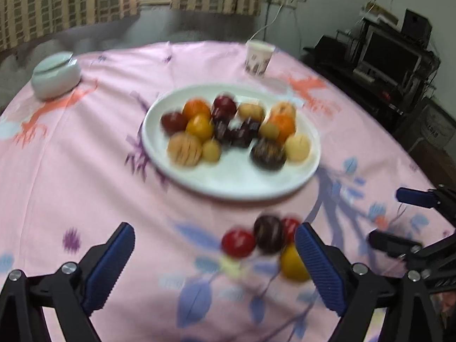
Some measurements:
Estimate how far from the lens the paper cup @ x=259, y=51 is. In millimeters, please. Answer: 447 mm.
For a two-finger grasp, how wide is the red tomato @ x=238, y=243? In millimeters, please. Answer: 31 mm.
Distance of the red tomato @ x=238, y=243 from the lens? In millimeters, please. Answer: 188 mm.
